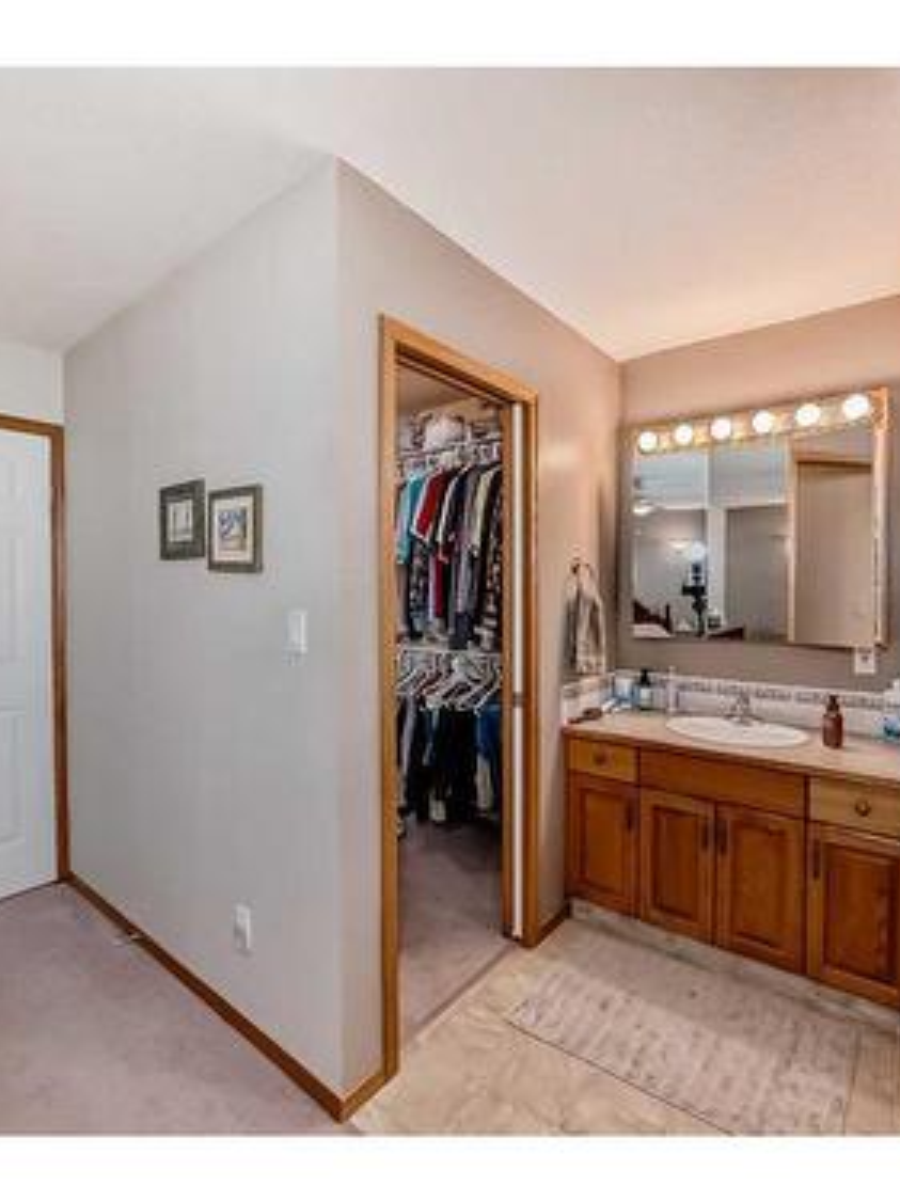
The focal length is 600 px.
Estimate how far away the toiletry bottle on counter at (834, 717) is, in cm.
200.8
